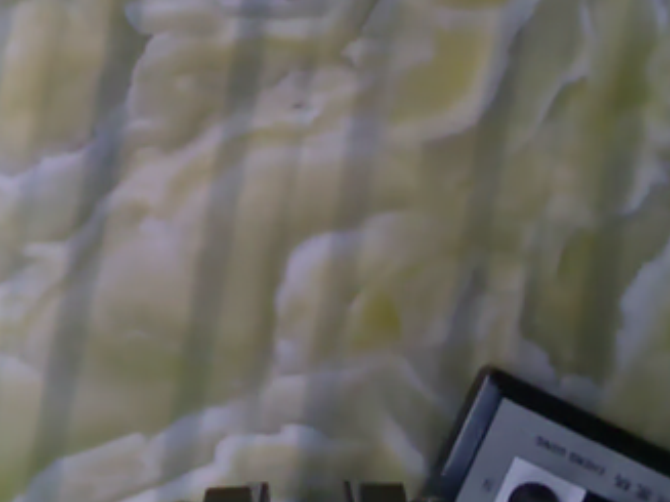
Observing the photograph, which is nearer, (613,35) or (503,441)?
(503,441)

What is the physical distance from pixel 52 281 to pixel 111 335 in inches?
0.98

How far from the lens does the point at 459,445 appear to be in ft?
0.89

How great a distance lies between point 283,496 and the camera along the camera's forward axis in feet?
0.93

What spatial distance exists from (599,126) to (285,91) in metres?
0.10

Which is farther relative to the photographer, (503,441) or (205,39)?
(205,39)

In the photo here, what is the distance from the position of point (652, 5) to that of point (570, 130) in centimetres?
4.7

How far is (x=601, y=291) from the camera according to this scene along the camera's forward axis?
287 millimetres

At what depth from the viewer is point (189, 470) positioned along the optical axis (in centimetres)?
28.4

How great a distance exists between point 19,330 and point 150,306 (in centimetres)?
4.1

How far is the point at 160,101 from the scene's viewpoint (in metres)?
0.29

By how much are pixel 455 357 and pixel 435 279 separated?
25 mm

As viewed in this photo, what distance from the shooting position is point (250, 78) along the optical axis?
289 millimetres

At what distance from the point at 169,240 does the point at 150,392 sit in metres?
0.05

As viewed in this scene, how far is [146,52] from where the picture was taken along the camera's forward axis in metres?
0.29

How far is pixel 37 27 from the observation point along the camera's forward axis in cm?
28.9

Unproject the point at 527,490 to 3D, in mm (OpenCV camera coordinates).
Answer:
(55, 69, 267)

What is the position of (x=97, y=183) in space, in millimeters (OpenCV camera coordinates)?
(-74, -21, 287)

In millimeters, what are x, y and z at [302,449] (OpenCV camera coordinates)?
(-10, 61, 284)

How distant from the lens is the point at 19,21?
0.29 meters
